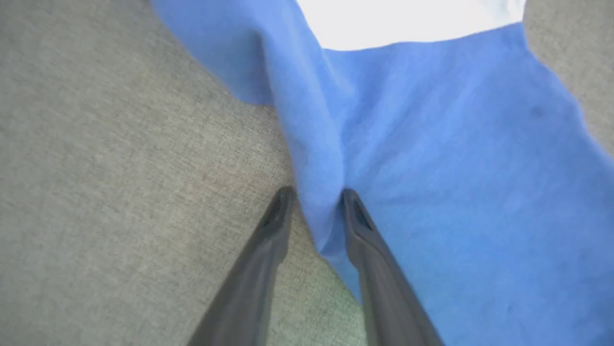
Operator: So how far is the surface at x=422, y=123 from the surface at x=314, y=116? Measure in inches.
Robot: 1.8 inches
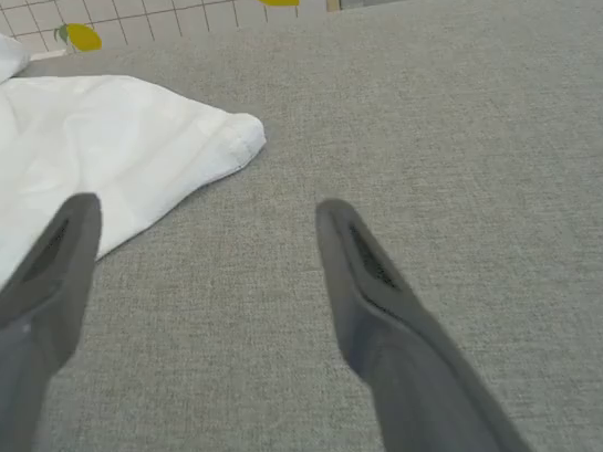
Operator: So how far is the surface at x=278, y=161 from the surface at x=591, y=412? Measure in inches.
Robot: 5.7 inches
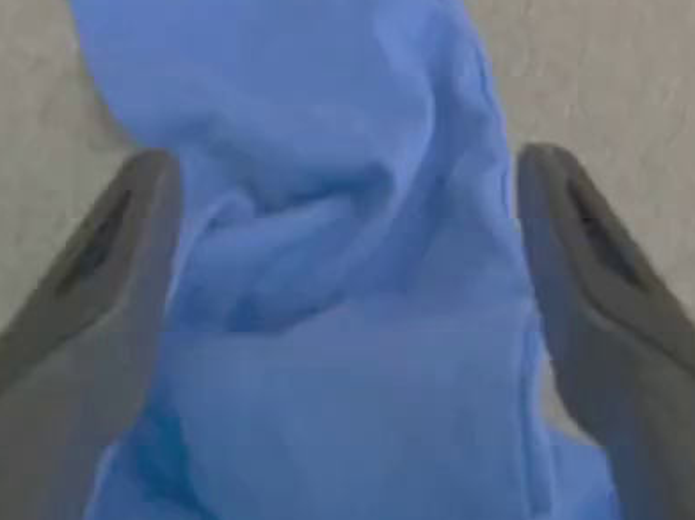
Operator: So how far is the surface at x=111, y=4 from the surface at x=678, y=84? Measure in inches.
Robot: 6.7 inches
